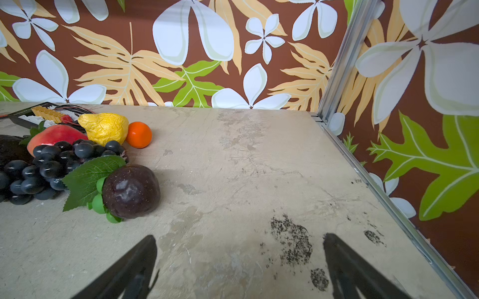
[request] Which side of the gripper, right or left, faces toward the dark brown fruit at (130, 190) in the camera image?
[reply] Left
[request] Which of the yellow lemon or the dark brown fruit at (130, 190) sits with a smaller gap to the image's lower border?
[reply] The dark brown fruit
[request] Printing this photo line by line beginning at the top, would the yellow lemon start printing later than the dark brown fruit at (130, 190)?
[reply] No
[request] If the dark brown fruit at (130, 190) slid sideways at a constant speed, which way, left or right, would get it out of the photo sooner?
[reply] Left
